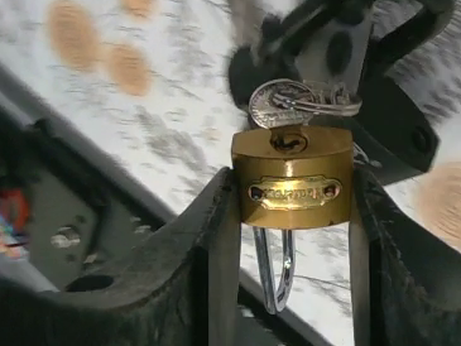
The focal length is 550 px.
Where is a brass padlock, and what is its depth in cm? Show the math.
Location: (291, 158)
Endpoints: (236, 177), (351, 177)
Apparent span = 351 - 236 = 115 px
Actual span ≈ 2.8 cm
Distance = focal length · actual span / apparent span = 550 · 2.8 / 115 = 13.4 cm
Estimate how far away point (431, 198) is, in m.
0.223
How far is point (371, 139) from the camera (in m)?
0.170
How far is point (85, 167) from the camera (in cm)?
32.7
